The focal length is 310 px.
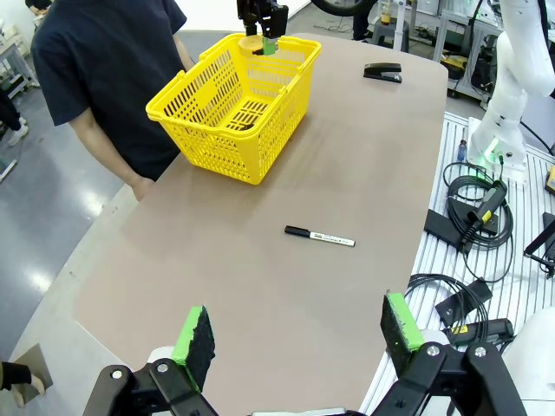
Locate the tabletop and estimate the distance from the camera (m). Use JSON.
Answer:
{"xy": [261, 287], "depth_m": 0.552}

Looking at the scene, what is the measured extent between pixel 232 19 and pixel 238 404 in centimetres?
145.9

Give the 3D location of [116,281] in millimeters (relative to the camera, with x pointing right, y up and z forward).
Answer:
(-329, -147, 582)

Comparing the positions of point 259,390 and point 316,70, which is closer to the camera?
point 259,390

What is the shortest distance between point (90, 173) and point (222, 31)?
1.559m

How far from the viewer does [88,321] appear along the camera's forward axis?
536 mm

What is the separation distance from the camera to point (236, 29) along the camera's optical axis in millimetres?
1188

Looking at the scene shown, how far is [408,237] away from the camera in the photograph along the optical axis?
22.65 inches

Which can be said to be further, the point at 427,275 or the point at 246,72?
the point at 246,72

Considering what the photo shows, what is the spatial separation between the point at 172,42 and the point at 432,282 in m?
0.922

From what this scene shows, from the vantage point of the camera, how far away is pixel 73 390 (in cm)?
120.7

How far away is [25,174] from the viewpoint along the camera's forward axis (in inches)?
87.83

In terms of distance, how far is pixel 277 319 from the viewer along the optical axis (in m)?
0.517

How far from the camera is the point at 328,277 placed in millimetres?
551

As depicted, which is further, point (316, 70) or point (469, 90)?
point (469, 90)

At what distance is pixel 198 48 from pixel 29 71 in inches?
118.70

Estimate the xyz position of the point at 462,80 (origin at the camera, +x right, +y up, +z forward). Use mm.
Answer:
(1478, 1027, 2026)

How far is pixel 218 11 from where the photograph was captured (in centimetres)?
135.1
